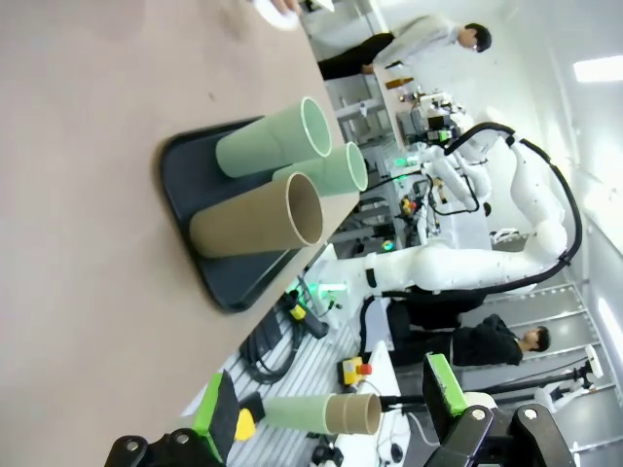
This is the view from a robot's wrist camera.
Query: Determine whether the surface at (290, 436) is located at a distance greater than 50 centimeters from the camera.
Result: Yes
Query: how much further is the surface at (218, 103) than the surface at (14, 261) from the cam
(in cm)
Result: 28.2 centimeters
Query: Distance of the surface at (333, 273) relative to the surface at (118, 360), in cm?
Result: 83.2 centimeters
